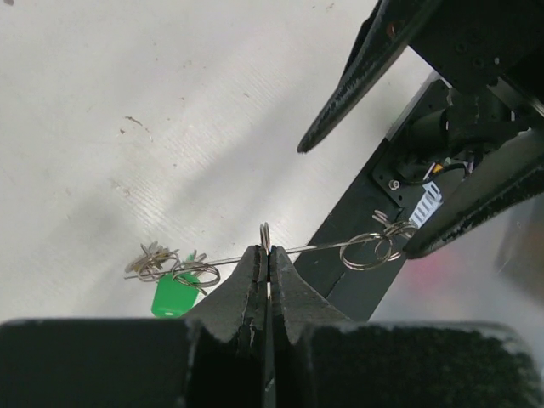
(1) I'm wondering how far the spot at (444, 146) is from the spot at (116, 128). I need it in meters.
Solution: 0.370 meters
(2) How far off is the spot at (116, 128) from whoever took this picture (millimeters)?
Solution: 369 millimeters
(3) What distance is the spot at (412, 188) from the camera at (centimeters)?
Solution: 50.0 centimeters
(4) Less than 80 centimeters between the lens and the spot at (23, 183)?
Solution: Yes
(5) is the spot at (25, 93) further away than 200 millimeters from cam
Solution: Yes
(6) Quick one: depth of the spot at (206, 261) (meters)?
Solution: 0.393 meters
